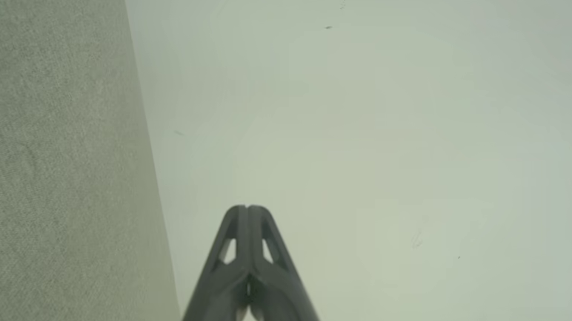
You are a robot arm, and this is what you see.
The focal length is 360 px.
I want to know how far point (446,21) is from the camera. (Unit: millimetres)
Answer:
About 531mm.
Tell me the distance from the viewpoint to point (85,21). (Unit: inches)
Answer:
About 10.1in.
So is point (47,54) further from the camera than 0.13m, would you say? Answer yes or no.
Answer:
Yes.
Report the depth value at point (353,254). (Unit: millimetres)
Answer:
About 661mm.
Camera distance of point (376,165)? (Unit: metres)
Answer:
About 0.600m.
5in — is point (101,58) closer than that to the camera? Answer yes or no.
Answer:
No.
